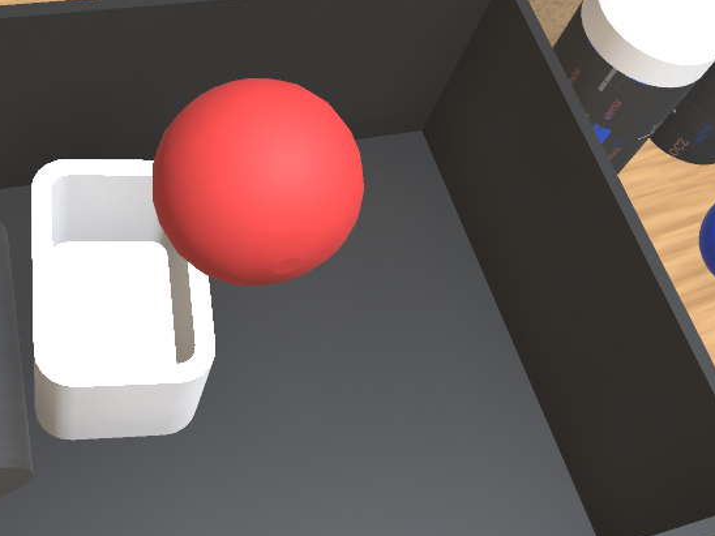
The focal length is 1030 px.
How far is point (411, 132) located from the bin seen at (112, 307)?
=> A string stretched from point (411, 132) to the bin seen at (112, 307) would measure 195 millimetres.
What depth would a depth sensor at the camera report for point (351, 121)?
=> The camera sees point (351, 121) at a depth of 533 millimetres.
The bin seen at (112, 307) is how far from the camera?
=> The bin seen at (112, 307) has a depth from the camera of 464 millimetres.
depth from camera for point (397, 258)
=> Point (397, 258) is at a depth of 520 millimetres.
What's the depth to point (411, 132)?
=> Point (411, 132) lies at roughly 563 millimetres from the camera.
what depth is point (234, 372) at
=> From where the picture was taken, point (234, 372) is about 467 millimetres away.
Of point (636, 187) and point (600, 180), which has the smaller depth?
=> In the depth comparison of point (636, 187) and point (600, 180), the closer one is point (600, 180).
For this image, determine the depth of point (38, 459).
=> Along the camera's viewing axis, point (38, 459) is 425 millimetres out.
